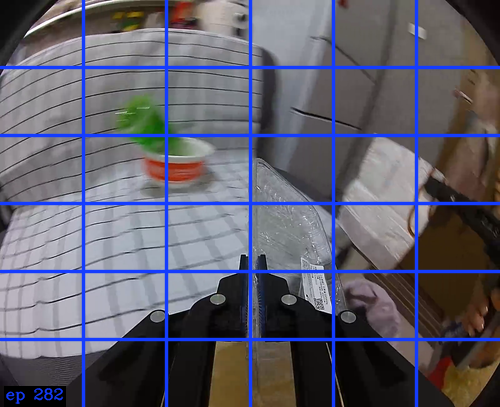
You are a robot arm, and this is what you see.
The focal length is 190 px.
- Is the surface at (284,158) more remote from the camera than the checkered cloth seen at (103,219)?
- Yes
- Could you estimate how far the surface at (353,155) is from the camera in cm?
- 95.8 centimetres
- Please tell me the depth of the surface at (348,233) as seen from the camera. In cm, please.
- 23.7 centimetres
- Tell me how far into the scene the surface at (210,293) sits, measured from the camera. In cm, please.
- 19.6 centimetres
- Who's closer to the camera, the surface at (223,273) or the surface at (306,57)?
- The surface at (223,273)
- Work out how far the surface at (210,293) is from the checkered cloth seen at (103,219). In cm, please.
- 20.5 centimetres
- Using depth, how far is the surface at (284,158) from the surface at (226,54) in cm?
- 39.0 centimetres
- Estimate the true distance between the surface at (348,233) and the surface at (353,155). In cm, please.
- 92.3 centimetres
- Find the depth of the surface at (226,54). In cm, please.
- 35.5 centimetres
